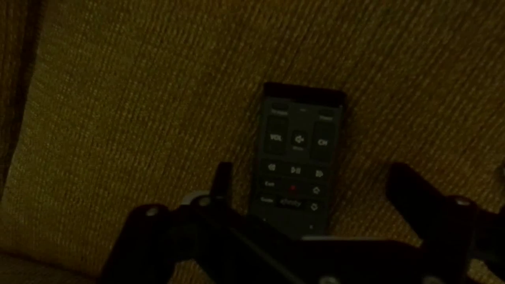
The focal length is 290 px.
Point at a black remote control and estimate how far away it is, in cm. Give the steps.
Pixel: (297, 154)
Endpoints: (255, 156), (337, 166)
Apparent span = √((337 − 255)² + (166 − 156)²) = 83 px
Actual span ≈ 4.4 cm
Distance = focal length × actual span / apparent span = 290 × 4.4 / 83 = 15.4 cm
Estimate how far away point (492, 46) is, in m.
0.141
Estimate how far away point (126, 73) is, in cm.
17.7
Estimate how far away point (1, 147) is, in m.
0.228
